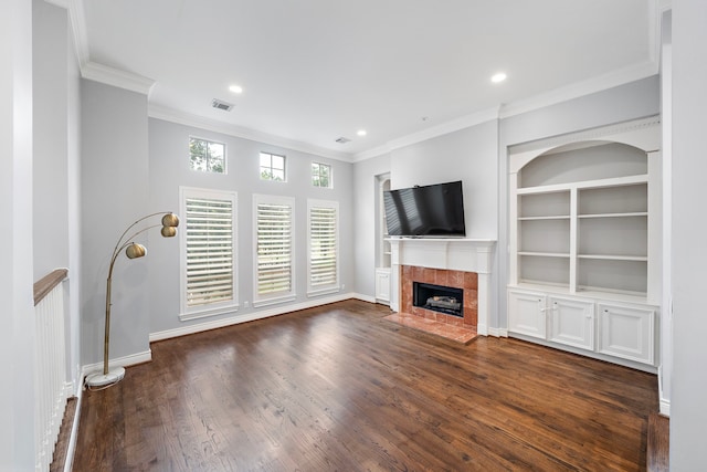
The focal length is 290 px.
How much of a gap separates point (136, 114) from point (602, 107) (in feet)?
17.2

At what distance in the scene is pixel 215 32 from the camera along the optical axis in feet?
8.25

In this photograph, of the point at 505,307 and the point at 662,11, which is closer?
the point at 662,11

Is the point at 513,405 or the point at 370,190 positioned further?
the point at 370,190

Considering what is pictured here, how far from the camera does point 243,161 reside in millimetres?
4754

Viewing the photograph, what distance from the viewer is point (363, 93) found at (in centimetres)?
361

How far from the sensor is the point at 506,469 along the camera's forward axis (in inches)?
70.0

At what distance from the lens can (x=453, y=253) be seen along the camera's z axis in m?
4.49

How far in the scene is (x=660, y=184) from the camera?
9.55 feet

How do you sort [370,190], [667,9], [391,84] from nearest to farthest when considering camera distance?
[667,9] → [391,84] → [370,190]

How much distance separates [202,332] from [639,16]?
19.4 ft

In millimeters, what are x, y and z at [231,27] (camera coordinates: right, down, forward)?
(-1039, -1777, 2447)

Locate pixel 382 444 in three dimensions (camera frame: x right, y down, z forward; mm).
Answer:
(203, 1448, 1994)

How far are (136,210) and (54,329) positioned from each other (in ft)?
5.74

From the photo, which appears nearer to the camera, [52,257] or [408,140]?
[52,257]

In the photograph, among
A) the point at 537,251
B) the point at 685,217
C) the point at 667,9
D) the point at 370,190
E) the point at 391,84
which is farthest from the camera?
the point at 370,190

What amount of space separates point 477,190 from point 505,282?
53.7 inches

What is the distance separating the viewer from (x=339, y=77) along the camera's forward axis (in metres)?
3.24

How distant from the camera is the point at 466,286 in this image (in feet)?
14.3

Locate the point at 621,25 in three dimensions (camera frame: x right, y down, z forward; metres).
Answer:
(2.25, -1.77, 2.42)

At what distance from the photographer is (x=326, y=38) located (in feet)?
8.48

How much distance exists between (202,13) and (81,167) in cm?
200

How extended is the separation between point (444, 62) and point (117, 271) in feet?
13.6
